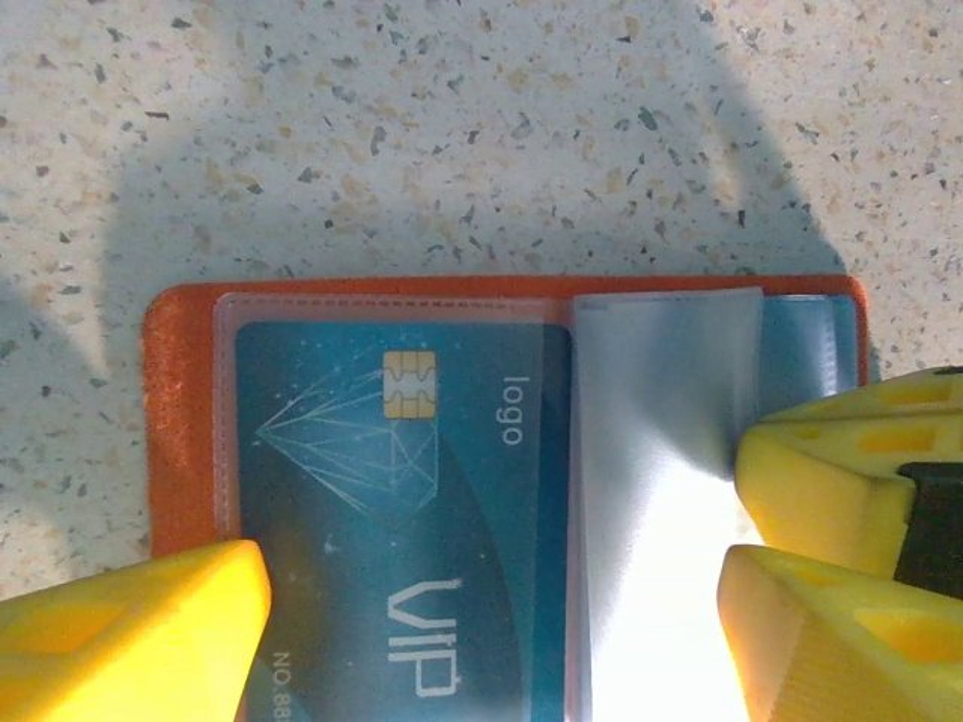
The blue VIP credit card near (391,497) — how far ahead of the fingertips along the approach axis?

Approximately 0.011 m.

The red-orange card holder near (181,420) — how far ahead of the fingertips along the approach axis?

Approximately 0.011 m.

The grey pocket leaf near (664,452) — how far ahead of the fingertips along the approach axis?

Approximately 0.025 m.

